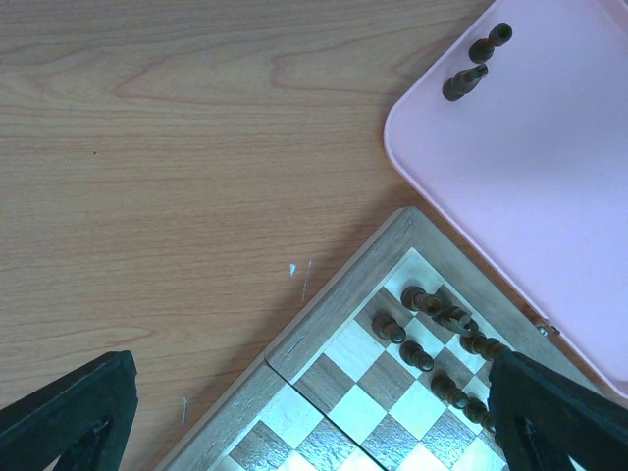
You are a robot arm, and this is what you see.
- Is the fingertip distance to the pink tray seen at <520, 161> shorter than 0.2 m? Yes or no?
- No
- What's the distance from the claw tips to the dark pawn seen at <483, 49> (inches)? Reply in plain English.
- The distance separating the dark pawn seen at <483, 49> from the fingertips is 11.1 in.
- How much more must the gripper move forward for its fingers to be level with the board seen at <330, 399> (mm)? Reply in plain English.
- The approach-axis offset between the TCP and the board seen at <330, 399> is 111 mm.
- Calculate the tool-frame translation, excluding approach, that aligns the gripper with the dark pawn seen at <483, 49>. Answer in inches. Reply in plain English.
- In the gripper frame, pointing the fingers straight at the dark pawn seen at <483, 49> calls for a shift of 4.9 in to the right and 3.1 in up.
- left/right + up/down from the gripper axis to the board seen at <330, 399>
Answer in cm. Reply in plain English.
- To center the board seen at <330, 399> on the tool axis, the gripper moves 1.2 cm to the right and 13.1 cm down.
